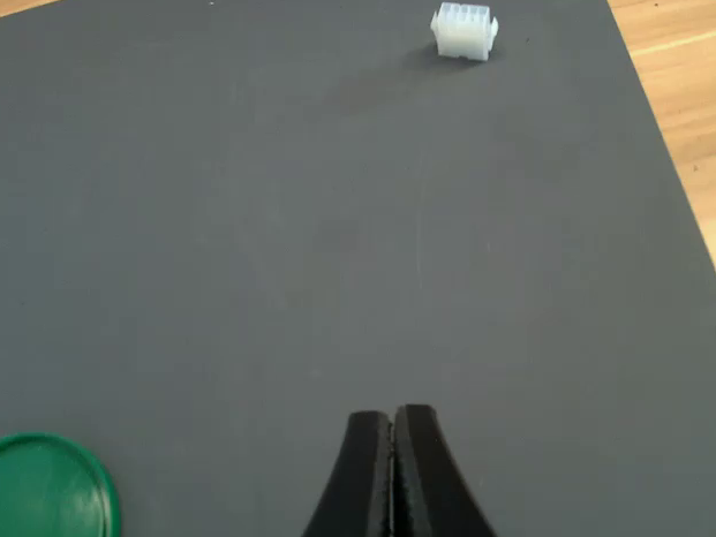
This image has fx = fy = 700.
| depth reading for point (671, 193) | 297 millimeters |
| point (333, 14) range from camera | 371 millimeters |
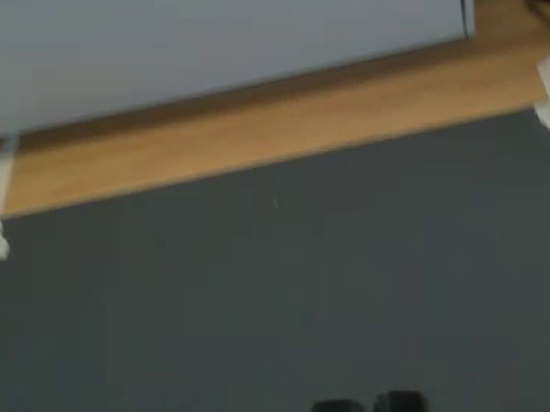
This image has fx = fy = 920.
| depth reading for point (504, 226) | 474 millimeters |
| point (275, 20) range from camera | 553 millimeters |
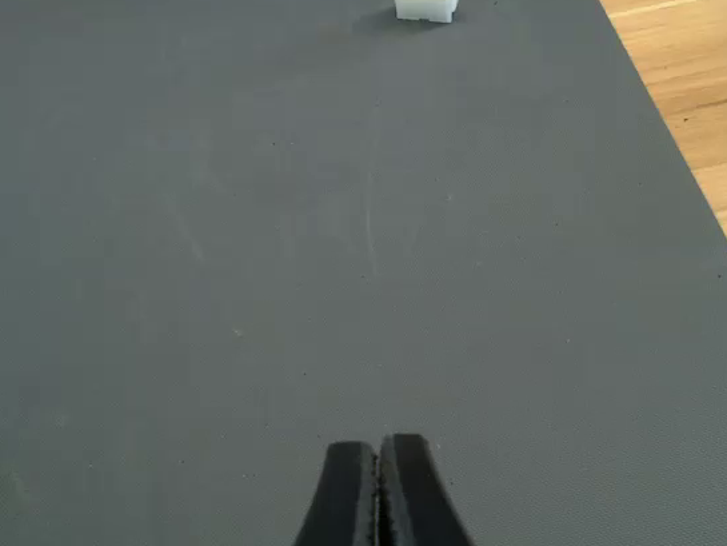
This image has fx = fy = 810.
| depth reading for point (484, 313) | 271 millimeters |
| point (135, 84) range from camera | 359 millimeters |
